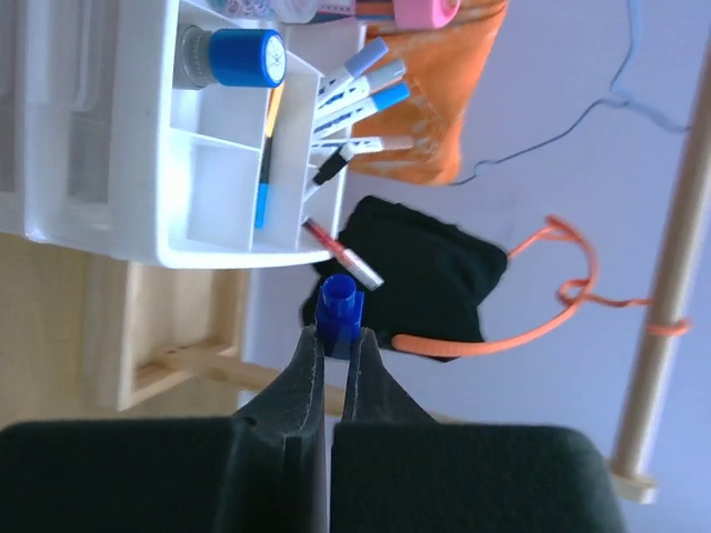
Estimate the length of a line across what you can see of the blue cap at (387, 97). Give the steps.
True size ≈ 2.9 cm
Endpoints: (375, 103), (407, 88)
Size in pixels = √((407 − 375)² + (103 − 88)²) = 35 px
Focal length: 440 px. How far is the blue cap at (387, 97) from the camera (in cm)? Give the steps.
Depth = focal length × true size ÷ size in pixels = 440 × 2.9 ÷ 35 = 36.5 cm
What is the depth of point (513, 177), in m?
0.659
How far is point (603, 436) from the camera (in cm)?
67.5
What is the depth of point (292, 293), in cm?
81.6
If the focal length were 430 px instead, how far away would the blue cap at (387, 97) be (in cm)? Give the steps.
Depth = focal length × true size ÷ size in pixels = 430 × 2.9 ÷ 35 = 35.6 cm
